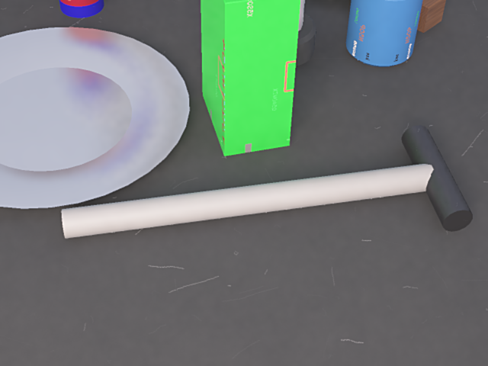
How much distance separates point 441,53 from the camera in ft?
2.993

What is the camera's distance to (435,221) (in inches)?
29.07

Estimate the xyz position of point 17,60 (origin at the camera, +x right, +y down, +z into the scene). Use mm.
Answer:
(-235, -127, 874)

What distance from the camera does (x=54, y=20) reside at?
0.941 meters

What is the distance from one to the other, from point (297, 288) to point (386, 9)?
315 mm

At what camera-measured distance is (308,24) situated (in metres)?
0.886

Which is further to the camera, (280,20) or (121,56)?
(121,56)

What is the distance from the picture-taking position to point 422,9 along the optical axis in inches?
36.26

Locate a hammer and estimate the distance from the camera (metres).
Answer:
[287, 195], 0.727 metres

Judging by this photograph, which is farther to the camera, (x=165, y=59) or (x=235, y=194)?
(x=165, y=59)

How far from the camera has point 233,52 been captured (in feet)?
2.325

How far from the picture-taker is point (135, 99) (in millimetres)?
839

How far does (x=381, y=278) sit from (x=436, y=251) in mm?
58

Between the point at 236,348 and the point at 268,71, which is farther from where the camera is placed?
the point at 268,71

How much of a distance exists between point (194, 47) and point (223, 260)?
298 mm

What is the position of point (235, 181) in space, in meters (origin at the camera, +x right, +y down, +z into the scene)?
(-0.007, -0.001, 0.768)

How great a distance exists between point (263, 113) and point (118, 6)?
290 mm

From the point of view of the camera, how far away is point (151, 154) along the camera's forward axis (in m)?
0.772
